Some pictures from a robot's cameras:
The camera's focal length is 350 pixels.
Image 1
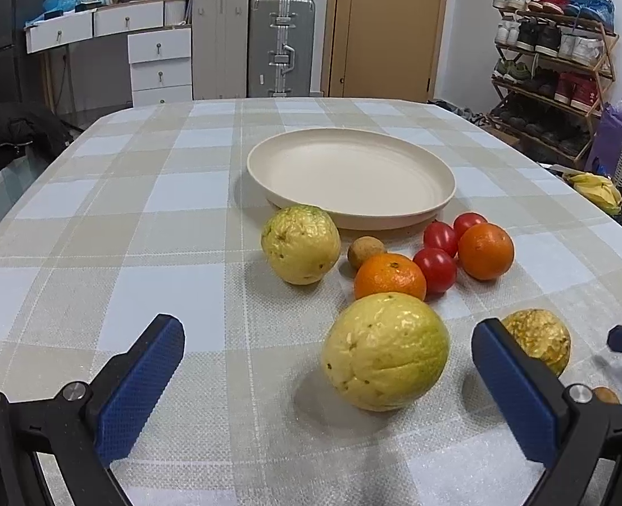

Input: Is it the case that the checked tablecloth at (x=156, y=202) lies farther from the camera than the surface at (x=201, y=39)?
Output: no
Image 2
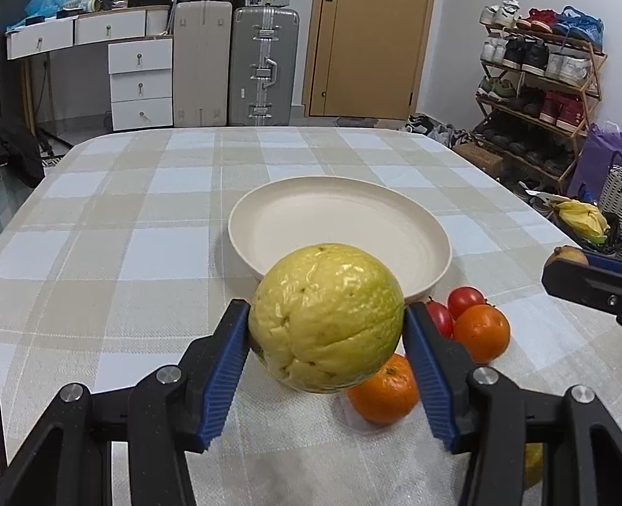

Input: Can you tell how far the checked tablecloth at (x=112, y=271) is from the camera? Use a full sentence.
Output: Looking through the camera, the checked tablecloth at (x=112, y=271) is about 11.9 inches away.
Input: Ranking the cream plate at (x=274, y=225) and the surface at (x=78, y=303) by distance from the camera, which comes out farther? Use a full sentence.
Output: Depth comparison of the cream plate at (x=274, y=225) and the surface at (x=78, y=303): the farther is the cream plate at (x=274, y=225).
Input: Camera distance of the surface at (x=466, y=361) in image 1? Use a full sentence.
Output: The distance from the camera to the surface at (x=466, y=361) in image 1 comes out to 7.9 inches.
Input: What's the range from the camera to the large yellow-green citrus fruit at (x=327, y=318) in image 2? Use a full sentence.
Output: Along the camera's viewing axis, the large yellow-green citrus fruit at (x=327, y=318) in image 2 is 3.9 inches out.
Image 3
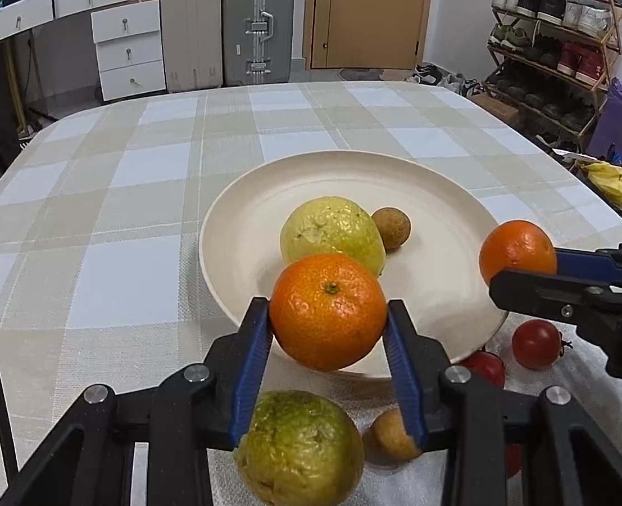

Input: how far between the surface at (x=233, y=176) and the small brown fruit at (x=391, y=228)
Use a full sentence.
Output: The straight-line distance between the surface at (x=233, y=176) and the small brown fruit at (x=391, y=228) is 6.9 inches.
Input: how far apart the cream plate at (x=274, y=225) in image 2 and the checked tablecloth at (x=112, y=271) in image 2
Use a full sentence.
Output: In the real scene, the cream plate at (x=274, y=225) in image 2 and the checked tablecloth at (x=112, y=271) in image 2 are separated by 7.3 inches, point to point.
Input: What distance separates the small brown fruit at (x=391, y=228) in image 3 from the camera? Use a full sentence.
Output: The distance between the lens and the small brown fruit at (x=391, y=228) in image 3 is 9.8 inches.
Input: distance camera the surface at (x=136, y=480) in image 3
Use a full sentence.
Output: In camera coordinates, the surface at (x=136, y=480) in image 3 has a depth of 5.2 inches.
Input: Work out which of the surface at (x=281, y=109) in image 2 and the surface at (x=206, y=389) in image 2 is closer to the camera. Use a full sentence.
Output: In the comparison between the surface at (x=281, y=109) in image 2 and the surface at (x=206, y=389) in image 2, the closer to the camera is the surface at (x=206, y=389) in image 2.
